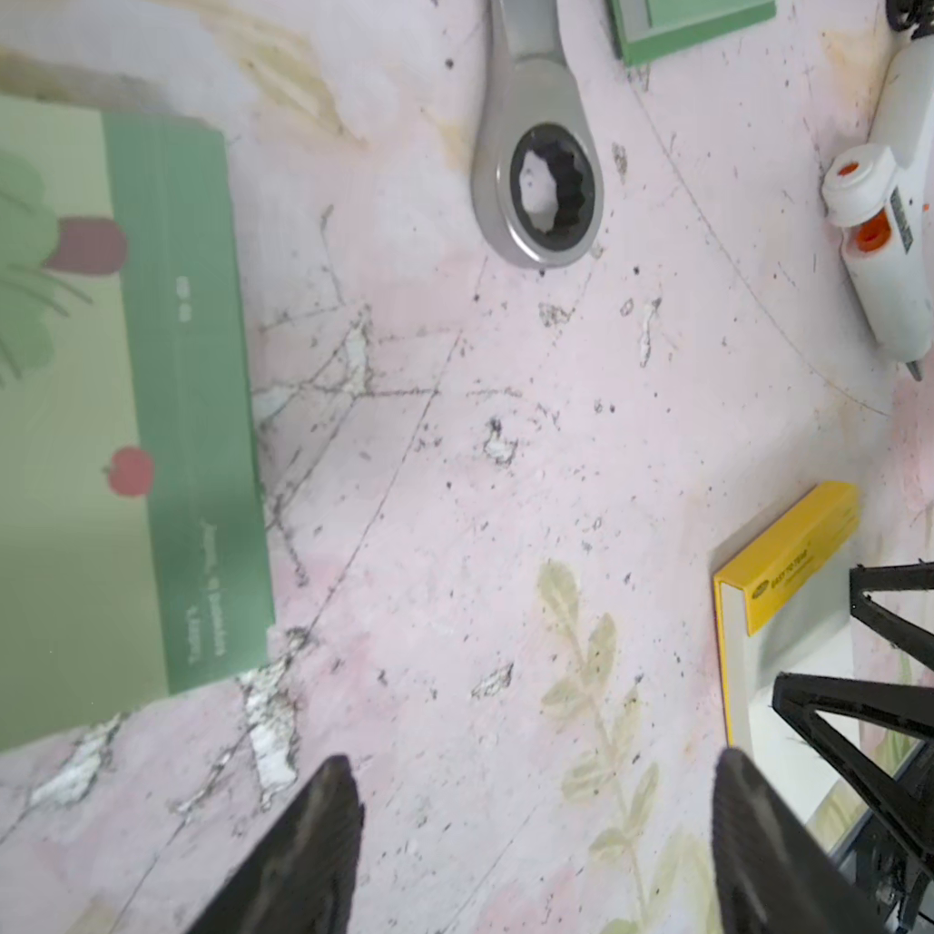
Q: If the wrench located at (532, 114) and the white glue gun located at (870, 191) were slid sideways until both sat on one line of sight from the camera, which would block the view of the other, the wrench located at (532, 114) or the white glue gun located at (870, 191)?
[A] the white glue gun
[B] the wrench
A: [B] the wrench
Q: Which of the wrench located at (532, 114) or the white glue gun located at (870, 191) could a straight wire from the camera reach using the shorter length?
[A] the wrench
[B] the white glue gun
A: [A] the wrench
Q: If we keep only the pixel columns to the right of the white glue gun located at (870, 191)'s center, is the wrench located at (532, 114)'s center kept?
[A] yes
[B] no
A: [B] no
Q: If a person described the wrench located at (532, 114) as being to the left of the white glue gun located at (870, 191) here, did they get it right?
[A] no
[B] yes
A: [B] yes
